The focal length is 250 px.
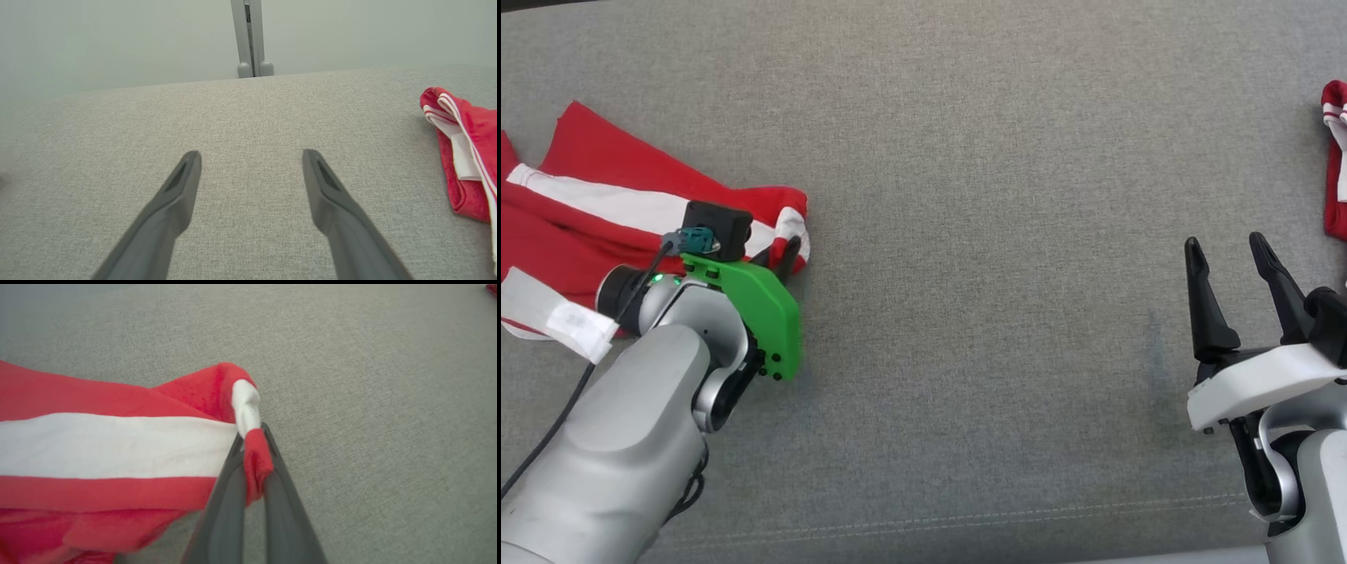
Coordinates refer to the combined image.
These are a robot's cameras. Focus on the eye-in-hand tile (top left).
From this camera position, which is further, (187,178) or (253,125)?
(253,125)

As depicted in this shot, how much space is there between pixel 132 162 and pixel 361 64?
718mm

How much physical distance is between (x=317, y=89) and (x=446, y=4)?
0.57 m

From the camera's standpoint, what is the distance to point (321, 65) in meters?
0.78

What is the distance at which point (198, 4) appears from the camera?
0.69 metres

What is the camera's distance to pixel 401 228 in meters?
0.20

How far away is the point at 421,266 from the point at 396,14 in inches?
27.63

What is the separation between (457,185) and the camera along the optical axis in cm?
21.1

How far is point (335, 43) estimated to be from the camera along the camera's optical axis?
0.73 m

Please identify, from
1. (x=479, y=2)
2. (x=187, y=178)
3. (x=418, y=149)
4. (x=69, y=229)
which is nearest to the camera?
(x=187, y=178)

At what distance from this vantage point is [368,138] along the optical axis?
0.27 meters

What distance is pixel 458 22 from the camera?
66.8 cm

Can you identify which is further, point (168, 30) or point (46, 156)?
point (168, 30)

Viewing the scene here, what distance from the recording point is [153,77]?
0.83 meters

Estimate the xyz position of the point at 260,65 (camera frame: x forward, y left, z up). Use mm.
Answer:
(794, -36, 231)

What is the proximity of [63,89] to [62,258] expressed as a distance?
0.88 meters

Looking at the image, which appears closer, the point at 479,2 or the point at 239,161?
the point at 239,161

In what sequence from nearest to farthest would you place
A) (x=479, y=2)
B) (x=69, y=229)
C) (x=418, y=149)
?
(x=69, y=229)
(x=418, y=149)
(x=479, y=2)

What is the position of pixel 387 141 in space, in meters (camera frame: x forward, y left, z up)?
(0.265, -0.143, -0.002)

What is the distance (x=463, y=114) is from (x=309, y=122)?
142 mm

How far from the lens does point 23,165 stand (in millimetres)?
299

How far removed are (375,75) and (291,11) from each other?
1.291 ft

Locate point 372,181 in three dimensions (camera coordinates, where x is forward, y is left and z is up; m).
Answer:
(0.230, -0.110, -0.037)
